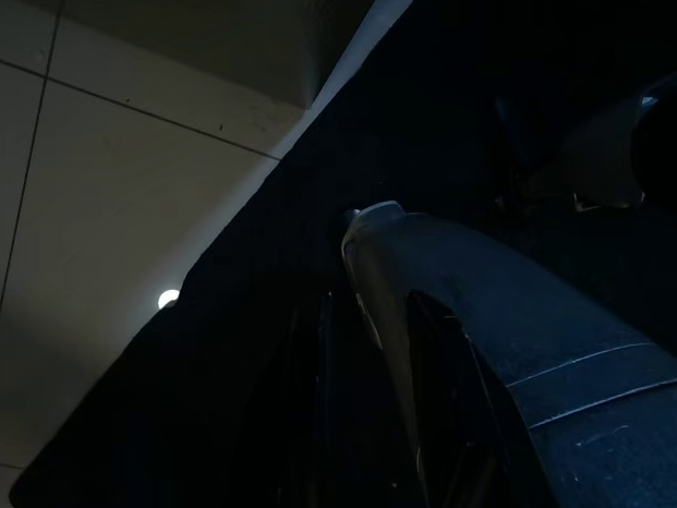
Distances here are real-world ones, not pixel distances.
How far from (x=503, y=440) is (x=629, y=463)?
41 mm

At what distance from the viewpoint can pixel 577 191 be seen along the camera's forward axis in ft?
1.406

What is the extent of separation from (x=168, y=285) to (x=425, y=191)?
35.1cm

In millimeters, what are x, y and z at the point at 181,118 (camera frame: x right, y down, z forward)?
(-189, -164, 535)

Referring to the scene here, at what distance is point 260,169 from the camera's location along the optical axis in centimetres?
54.4

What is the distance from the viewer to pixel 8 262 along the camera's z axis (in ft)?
1.852

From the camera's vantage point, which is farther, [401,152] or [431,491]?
[401,152]

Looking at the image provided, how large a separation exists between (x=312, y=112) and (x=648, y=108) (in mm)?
344

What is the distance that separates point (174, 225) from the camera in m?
0.557

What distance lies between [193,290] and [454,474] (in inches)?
21.25

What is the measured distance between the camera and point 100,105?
53.4 cm

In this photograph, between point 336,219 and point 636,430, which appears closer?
point 636,430

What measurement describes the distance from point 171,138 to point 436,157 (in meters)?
0.328

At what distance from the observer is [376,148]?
1.820ft

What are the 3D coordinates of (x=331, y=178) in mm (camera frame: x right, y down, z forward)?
(-7, -94, 554)

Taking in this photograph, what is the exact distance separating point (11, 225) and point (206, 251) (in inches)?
9.68

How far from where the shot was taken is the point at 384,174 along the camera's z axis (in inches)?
22.03

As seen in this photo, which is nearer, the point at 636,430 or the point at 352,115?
the point at 636,430

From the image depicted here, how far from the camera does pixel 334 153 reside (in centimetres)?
55.0

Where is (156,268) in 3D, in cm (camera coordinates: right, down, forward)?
(-23.2, 1.9, 56.8)

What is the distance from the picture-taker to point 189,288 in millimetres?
572
